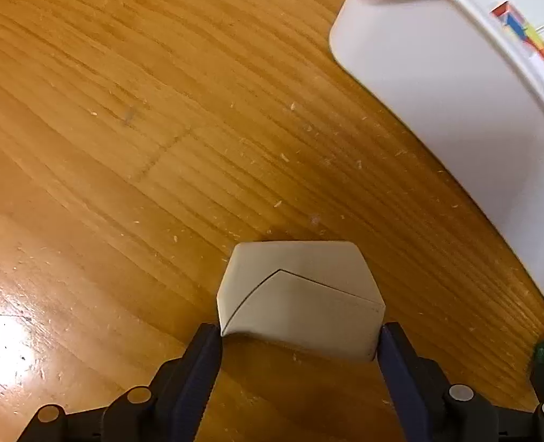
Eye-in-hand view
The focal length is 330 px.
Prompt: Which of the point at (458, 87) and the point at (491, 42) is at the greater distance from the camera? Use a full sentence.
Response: For the point at (458, 87) versus the point at (491, 42), the deeper object is the point at (458, 87).

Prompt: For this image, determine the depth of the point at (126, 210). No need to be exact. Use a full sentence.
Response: Looking through the camera, the point at (126, 210) is about 12 centimeters away.

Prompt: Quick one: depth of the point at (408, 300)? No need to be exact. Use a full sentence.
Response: In this image, the depth of the point at (408, 300) is roughly 15 centimeters.

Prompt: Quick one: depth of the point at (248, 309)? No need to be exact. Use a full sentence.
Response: From the viewpoint of this photo, the point at (248, 309) is 10 centimeters away.

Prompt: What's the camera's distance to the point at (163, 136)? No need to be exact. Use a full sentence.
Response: Along the camera's viewing axis, the point at (163, 136) is 13 centimeters out.

